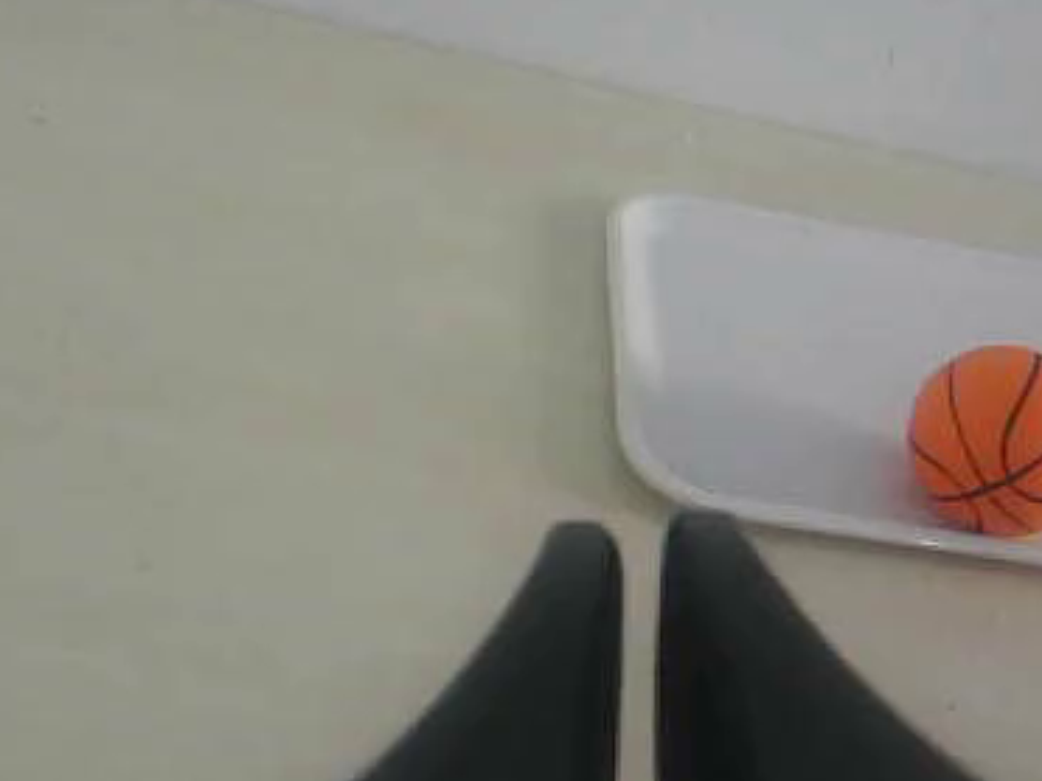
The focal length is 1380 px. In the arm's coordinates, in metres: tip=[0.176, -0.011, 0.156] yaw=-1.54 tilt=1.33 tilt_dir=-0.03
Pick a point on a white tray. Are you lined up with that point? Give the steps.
White tray: pixel (773, 332)
Going straight down, the gripper lands: below the image
Error right in the image ≈ 0.095 m
Error up in the image ≈ 0.339 m
Image right, in the arm's axes = (cos(yaw), sin(yaw)) = (cos(-1.54), sin(-1.54)) = (0.031, -1.000)
Image up, in the arm's axes = (-sin(yaw), cos(yaw)) = (1.000, 0.031)
Move = error right * image right + error up * image up = 0.095 * (0.031, -1.000) + 0.339 * (1.000, 0.031) = (0.342, -0.084) m
Goal = tip + move = (0.176, -0.011) + (0.342, -0.084) = (0.518, -0.095) m
Length of the move = sqrt(0.342^2 + (-0.084)^2) = 0.352 m
Lined up (within 0.02 m)? 0.352 >= 0.02, so no
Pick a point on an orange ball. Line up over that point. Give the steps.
Orange ball: pixel (1009, 436)
Going straight down, the gripper lands: below the image
Error right in the image ≈ 0.145 m
Error up in the image ≈ 0.237 m
Image right, in the arm's axes = (cos(yaw), sin(yaw)) = (cos(-1.54), sin(-1.54)) = (0.031, -1.000)
Image up, in the arm's axes = (-sin(yaw), cos(yaw)) = (1.000, 0.031)
Move = error right * image right + error up * image up = 0.145 * (0.031, -1.000) + 0.237 * (1.000, 0.031) = (0.241, -0.138) m
Goal = tip + move = (0.176, -0.011) + (0.241, -0.138) = (0.417, -0.149) m
Length of the move = sqrt(0.241^2 + (-0.138)^2) = 0.278 m
Lined up before moving (within 0.02 m)? 0.278 >= 0.02, so no
